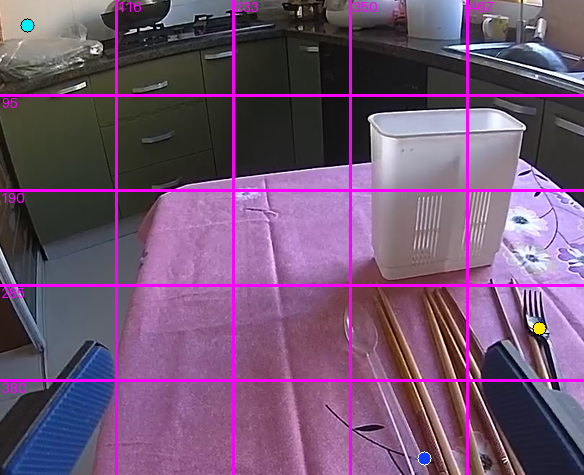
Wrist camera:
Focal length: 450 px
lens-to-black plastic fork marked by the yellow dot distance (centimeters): 35.6
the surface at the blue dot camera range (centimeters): 27.5
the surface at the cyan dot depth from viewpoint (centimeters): 171.5
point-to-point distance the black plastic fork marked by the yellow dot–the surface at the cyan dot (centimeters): 231.7
